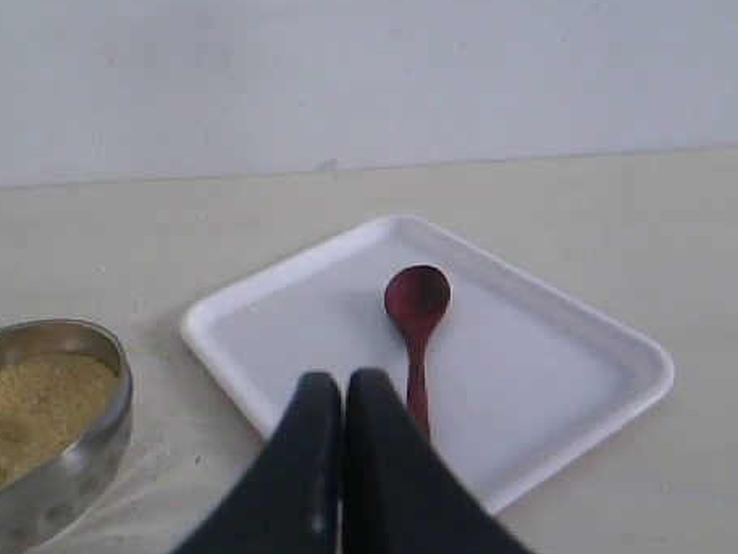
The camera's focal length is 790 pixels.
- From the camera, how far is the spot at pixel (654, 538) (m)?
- 0.351 m.
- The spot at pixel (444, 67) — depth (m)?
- 0.638 m.
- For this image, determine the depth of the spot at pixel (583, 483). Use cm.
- Depth: 38.0 cm.
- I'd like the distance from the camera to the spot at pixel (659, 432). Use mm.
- It's roughly 400 mm from the lens.
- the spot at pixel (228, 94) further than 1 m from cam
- No.
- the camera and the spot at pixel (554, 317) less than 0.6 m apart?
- Yes.
